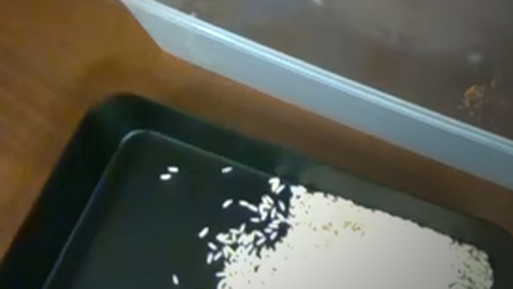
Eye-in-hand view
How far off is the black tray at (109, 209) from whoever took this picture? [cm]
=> 40.5
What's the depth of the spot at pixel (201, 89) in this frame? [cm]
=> 42.7
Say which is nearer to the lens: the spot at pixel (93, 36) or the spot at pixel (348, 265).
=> spot at pixel (348, 265)
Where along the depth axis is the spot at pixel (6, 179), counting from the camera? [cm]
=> 42.5
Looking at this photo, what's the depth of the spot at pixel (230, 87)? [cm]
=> 42.4
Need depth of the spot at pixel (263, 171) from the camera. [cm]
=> 39.7
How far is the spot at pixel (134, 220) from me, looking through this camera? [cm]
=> 40.1
